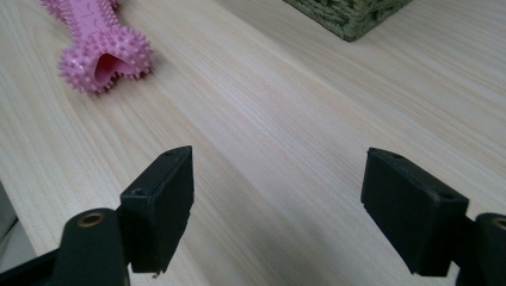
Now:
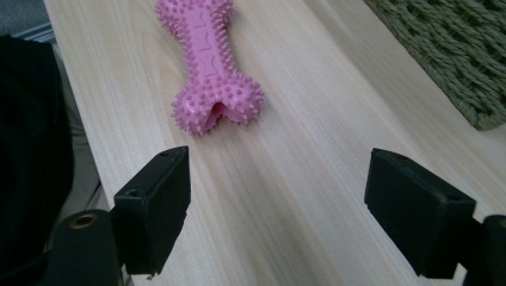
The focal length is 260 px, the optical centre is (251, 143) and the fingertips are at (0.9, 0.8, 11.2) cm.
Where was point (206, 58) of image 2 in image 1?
[89, 21]
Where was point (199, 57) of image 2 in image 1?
[82, 22]
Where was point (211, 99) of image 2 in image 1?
[96, 51]
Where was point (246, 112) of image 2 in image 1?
[133, 58]
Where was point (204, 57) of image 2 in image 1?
[87, 21]
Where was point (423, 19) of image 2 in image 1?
out of view
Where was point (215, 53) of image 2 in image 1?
[97, 16]
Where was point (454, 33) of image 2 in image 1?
out of view
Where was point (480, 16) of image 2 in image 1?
out of view
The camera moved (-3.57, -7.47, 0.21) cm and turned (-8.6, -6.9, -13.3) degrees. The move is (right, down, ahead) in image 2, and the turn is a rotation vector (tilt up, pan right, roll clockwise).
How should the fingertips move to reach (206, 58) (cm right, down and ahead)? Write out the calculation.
Same point in image 1: (89, 21)
Lens distortion: small
Corrected for the turn = (89, 21) rotated by (8.6, 6.9, 13.3) degrees = (154, -54)
Disparity in y = -54 - 58 = -112 px
Pixels from centre = -54 - 143 = -197 px
Depth = (focal length · move down - pixels from centre · move ahead) / disparity = (260 · (-7.47) - (-197) · 0.21) / (-112) = (-1942.2 - (-41.37)) / (-112) = -1900.83 / (-112) = 17.0 cm
Right of the camera = (x - centre x) · depth / focal length = (206 - 251) · 17.0 / 260 = -2.9 cm
Down from the camera = (y - centre y) · depth / focal length = (58 - 143) · 17.0 / 260 = -5.6 cm
Offset = (right, down, depth) - fingertips = (-2.9, -5.6, 17.0) - (0.9, 0.8, 11.2) = (-3.8, -6.4, 5.8) cm
Between the fingers? no
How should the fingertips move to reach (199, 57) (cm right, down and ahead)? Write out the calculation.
Same point in image 1: (82, 22)
Lens distortion: small
Corrected for the turn = (82, 22) rotated by (8.6, 6.9, 13.3) degrees = (147, -54)
Disparity in y = -54 - 57 = -111 px
Pixels from centre = -54 - 143 = -197 px
Depth = (focal length · move down - pixels from centre · move ahead) / disparity = (260 · (-7.47) - (-197) · 0.21) / (-111) = (-1942.2 - (-41.37)) / (-111) = -1900.83 / (-111) = 17.1 cm
Right of the camera = (x - centre x) · depth / focal length = (199 - 251) · 17.1 / 260 = -3.4 cm
Down from the camera = (y - centre y) · depth / focal length = (57 - 143) · 17.1 / 260 = -5.7 cm
Offset = (right, down, depth) - fingertips = (-3.4, -5.7, 17.1) - (0.9, 0.8, 11.2) = (-4.3, -6.5, 5.9) cm
Between the fingers? no
